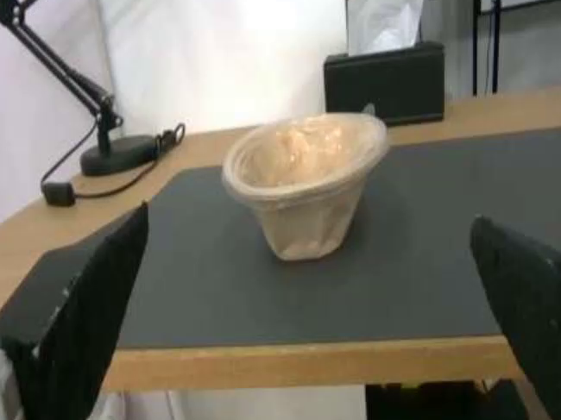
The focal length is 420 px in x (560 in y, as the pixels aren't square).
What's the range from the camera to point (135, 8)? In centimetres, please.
About 88.8 centimeters.

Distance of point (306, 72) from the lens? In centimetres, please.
It's 87.4 centimeters away.

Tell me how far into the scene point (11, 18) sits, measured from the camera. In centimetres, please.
I'd estimate 73.6 centimeters.

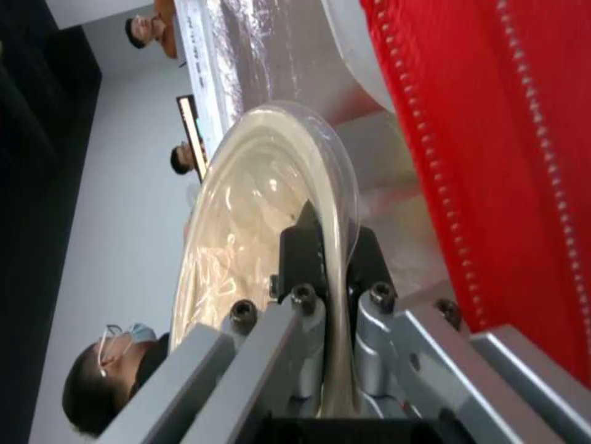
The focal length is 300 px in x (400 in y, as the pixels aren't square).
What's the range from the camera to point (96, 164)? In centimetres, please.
About 393.5 centimeters.

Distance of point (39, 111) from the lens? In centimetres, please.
It's 386.7 centimeters away.

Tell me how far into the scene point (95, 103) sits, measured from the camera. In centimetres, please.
I'd estimate 451.7 centimeters.

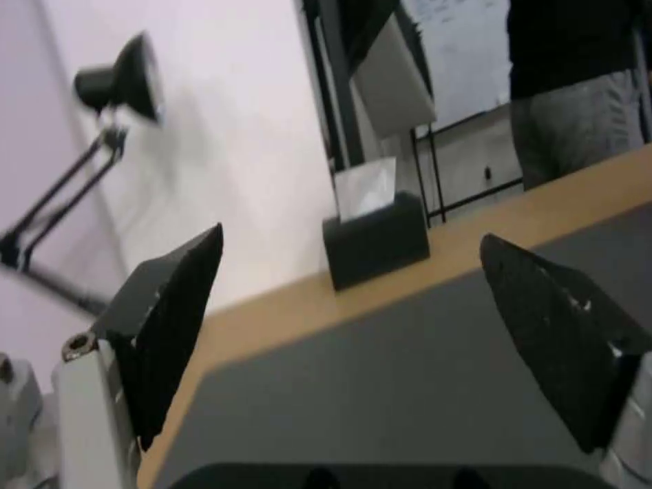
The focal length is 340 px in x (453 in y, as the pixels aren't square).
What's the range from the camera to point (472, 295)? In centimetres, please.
About 49.1 centimeters.

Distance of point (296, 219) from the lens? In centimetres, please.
It's 79.2 centimeters away.

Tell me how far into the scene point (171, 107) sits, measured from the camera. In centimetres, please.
I'd estimate 74.2 centimeters.

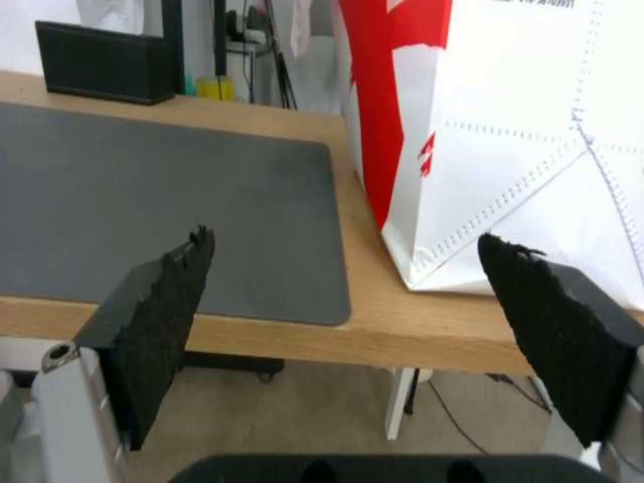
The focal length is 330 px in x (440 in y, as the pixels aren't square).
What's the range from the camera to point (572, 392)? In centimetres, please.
About 8.5 centimeters.

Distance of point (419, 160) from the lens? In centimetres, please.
It's 23.1 centimeters away.

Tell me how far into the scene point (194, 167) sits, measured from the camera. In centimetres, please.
I'd estimate 40.4 centimeters.

